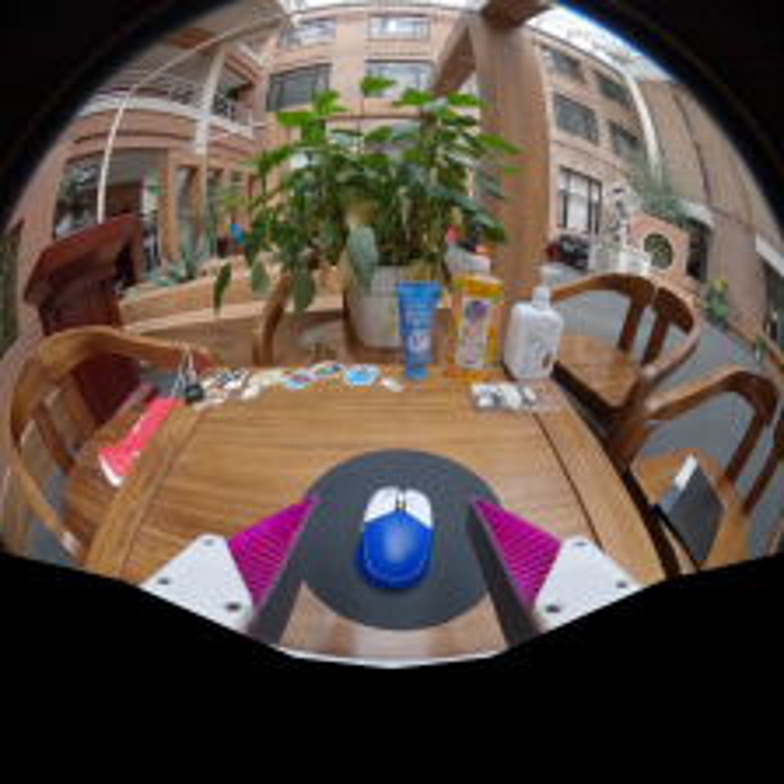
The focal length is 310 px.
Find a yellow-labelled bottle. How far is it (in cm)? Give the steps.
Pixel: (470, 323)
Endpoints: (453, 311), (499, 316)
Size in the image = √((499 - 453)² + (316 - 311)²) = 46 px
Real size ≈ 7.1 cm
Depth = focal length · real size / size in the image = 310 · 7.1 / 46 = 47.8 cm
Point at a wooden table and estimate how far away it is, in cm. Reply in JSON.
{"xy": [316, 449], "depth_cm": 36.8}
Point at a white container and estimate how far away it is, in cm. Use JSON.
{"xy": [533, 337], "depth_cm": 46.1}
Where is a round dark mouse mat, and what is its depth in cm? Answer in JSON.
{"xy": [393, 470], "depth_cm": 33.8}
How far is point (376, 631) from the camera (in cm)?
18.8
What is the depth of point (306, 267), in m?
0.75
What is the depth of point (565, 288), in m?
1.12
